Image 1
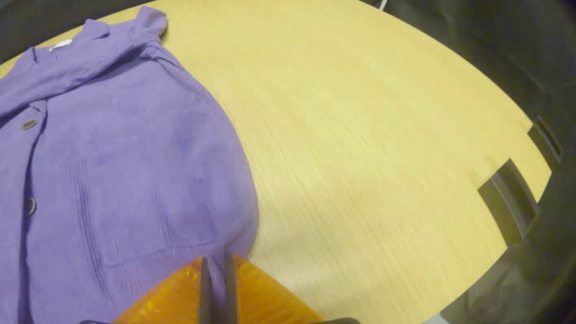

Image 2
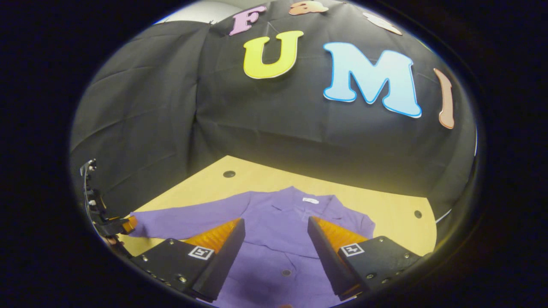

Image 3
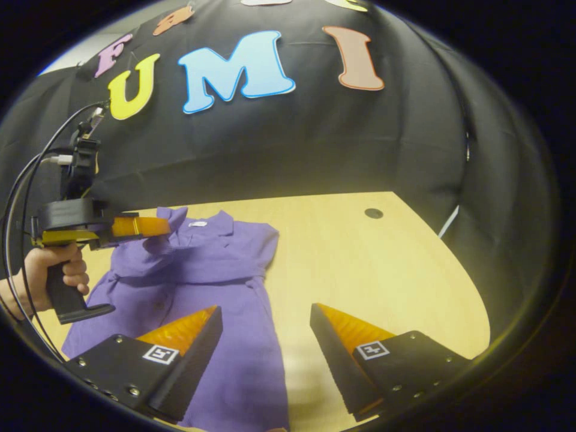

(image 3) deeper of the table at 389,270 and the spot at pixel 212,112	The spot at pixel 212,112
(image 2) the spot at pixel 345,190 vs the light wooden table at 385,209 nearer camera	The light wooden table at 385,209
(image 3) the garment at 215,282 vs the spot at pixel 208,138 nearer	The garment at 215,282
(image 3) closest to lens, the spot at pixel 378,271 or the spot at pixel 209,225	The spot at pixel 378,271
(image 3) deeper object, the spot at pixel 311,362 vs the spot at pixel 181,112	The spot at pixel 181,112
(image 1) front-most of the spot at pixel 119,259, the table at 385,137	The spot at pixel 119,259
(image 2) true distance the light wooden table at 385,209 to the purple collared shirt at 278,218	37 cm
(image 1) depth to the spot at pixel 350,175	17 cm
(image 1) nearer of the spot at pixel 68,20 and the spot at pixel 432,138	The spot at pixel 432,138
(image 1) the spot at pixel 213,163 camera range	17 cm
